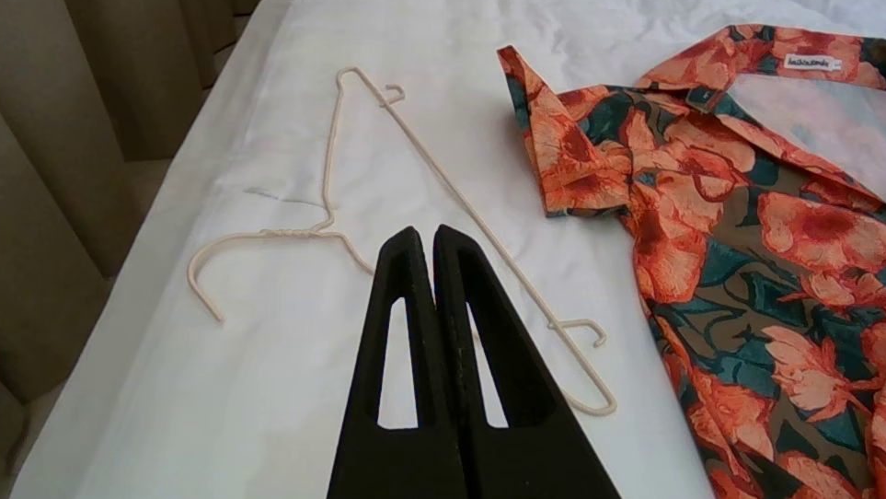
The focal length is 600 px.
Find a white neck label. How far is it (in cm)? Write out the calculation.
Position in the image: (818, 63)
Edge pixels: (784, 61), (841, 64)
Span in pixels = √((841 − 784)² + (64 − 61)²) = 57 px
Actual span ≈ 6.1 cm
Distance = focal length × actual span ÷ span in pixels = 600 × 6.1 ÷ 57 = 64.2 cm
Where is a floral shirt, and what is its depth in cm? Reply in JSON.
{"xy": [801, 277], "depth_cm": 43.7}
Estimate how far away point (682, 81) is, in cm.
59.0
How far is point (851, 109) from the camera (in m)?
0.577
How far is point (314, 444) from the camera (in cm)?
32.3
